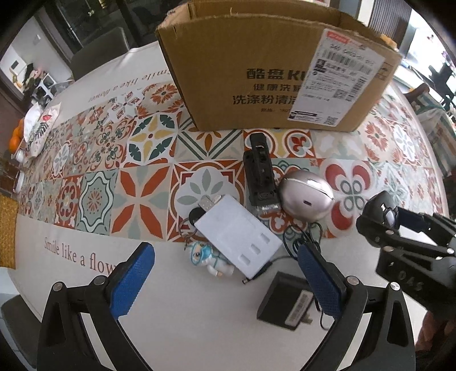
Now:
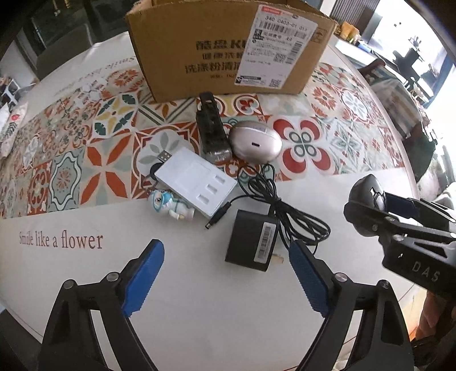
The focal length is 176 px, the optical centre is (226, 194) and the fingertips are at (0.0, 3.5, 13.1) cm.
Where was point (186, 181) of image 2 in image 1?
[228, 238]
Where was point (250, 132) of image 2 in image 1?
[302, 187]
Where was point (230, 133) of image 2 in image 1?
[280, 183]
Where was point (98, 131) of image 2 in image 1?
[132, 154]
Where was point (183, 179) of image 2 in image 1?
[226, 236]
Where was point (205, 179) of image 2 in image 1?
[249, 238]
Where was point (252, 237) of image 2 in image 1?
[288, 301]
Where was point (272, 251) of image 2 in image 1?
[303, 316]
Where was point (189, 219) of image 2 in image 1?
[227, 276]
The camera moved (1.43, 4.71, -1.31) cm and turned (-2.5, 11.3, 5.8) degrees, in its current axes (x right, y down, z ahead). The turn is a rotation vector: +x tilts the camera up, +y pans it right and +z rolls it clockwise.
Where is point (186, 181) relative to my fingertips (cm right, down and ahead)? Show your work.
In image 1: (228, 238)
Lens distortion: small
Without the rotation = (228, 238) rotated by (2.5, -11.3, -5.8) degrees = (197, 232)
Shift in y = 232 − 181 = 51 px
Pixels from centre = 232 − 194 = 38 px
Depth = (focal length × move down − pixels from centre × move ahead) / shift = (176 × 4.71 − 38 × (-1.31)) / 51 = (828.96 − (-49.78)) / 51 = 878.74 / 51 = 17.2 cm
Right of the camera = (x − centre x) × depth / focal length = (186 − 226) × 17.2 / 176 = -3.9 cm
Down from the camera = (y − centre y) × depth / focal length = (181 − 194) × 17.2 / 176 = -1.3 cm
Offset = (right, down, depth) − fingertips = (-3.9, -1.3, 17.2) − (0.0, 3.5, 13.1) = (-3.9, -4.8, 4.1) cm
Would closing now pinch that exact spot? no
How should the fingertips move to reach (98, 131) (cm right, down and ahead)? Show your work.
In image 1: (132, 154)
Lens distortion: too large to triangulate
Depth ≈ 20.7 cm
Right of the camera ≈ -19.9 cm
Down from the camera ≈ -9.8 cm
Offset = (right, down, depth) − fingertips = (-19.9, -9.8, 20.7) − (0.0, 3.5, 13.1) = (-19.9, -13.3, 7.6) cm
Would closing now pinch that exact spot? no
